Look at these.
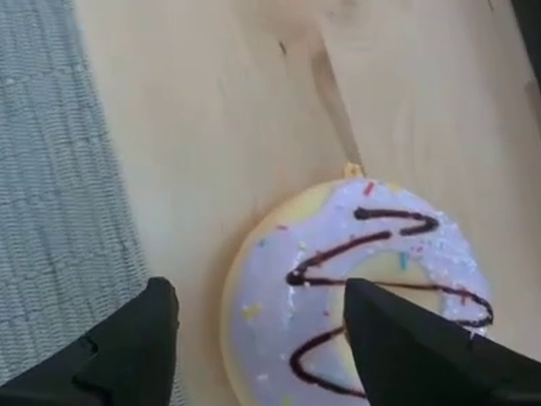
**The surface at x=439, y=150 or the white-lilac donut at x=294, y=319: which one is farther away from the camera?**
the surface at x=439, y=150

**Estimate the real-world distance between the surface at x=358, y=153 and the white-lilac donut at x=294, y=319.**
approx. 3 inches

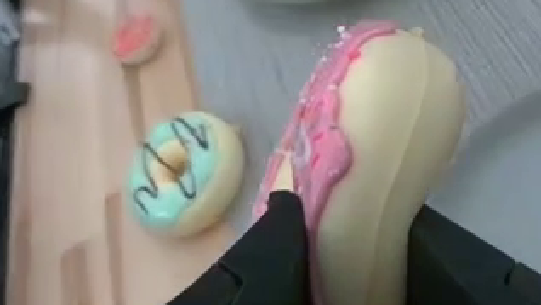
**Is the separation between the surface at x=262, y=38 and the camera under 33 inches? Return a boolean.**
true

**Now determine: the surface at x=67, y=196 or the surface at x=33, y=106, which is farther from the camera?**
the surface at x=33, y=106

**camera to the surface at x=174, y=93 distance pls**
approx. 17 inches

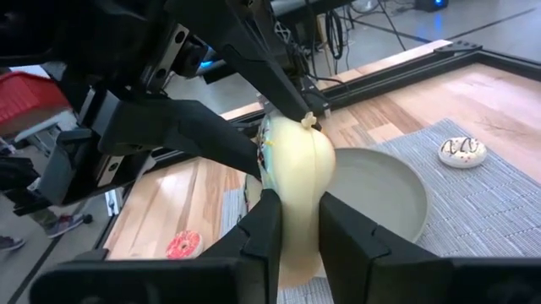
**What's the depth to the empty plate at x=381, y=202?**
approx. 12 inches

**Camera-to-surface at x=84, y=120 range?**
approx. 5 inches

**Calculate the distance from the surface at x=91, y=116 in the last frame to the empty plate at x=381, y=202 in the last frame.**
approx. 12 inches

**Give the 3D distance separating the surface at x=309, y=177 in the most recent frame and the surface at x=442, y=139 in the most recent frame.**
approx. 14 inches

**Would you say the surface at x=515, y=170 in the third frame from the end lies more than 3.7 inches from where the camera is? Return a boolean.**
true

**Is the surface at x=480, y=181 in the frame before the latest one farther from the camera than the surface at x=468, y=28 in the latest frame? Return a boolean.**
false

